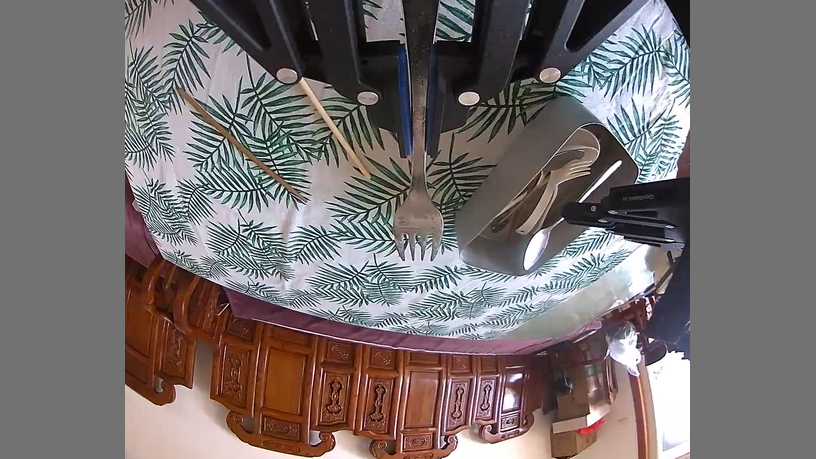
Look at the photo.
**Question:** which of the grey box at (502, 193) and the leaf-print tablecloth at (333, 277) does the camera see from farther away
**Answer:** the leaf-print tablecloth

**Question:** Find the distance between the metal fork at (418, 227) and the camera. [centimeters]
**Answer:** 14.4 centimetres

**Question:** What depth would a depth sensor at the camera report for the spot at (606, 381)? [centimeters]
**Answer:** 123.7 centimetres

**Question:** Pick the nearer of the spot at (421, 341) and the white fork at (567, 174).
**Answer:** the white fork at (567, 174)

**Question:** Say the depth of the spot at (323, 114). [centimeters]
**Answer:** 20.6 centimetres

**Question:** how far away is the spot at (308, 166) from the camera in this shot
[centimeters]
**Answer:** 25.3 centimetres

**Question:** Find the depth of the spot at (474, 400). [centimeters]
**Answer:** 130.3 centimetres

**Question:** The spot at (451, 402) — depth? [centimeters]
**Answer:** 124.7 centimetres

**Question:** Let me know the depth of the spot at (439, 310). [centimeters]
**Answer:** 53.5 centimetres

